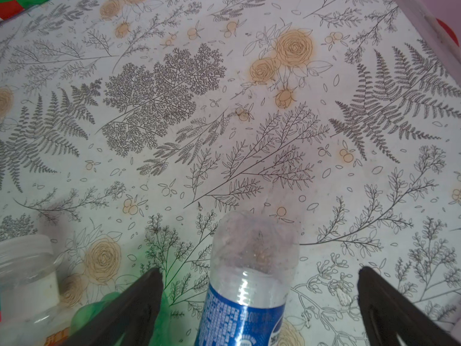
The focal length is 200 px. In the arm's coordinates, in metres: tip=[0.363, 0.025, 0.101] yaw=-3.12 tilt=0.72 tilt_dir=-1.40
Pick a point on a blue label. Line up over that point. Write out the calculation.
Blue label: pixel (236, 326)
Going straight down, the gripper lands at: (271, 250)
Error right in the picture ≈ -0.018 m
Error up in the picture ≈ -0.034 m
Picture right, in the arm's axes = (cos(yaw), sin(yaw)) = (cos(-3.12), sin(-3.12)) = (-1.000, -0.022)
Picture up, in the arm's axes = (-sin(yaw), cos(yaw)) = (0.022, -1.000)
Move = error right × picture right + error up × picture up = -0.018 × (-1.000, -0.022) + (-0.034) × (0.022, -1.000) = (0.017, 0.034) m
Goal = tip + move = (0.363, 0.025) + (0.017, 0.034) = (0.380, 0.059) m
Length of the move = √(0.017² + 0.034²) = 0.038 m
Lined up already (within 0.02 m)? 0.038 ≥ 0.02, so no
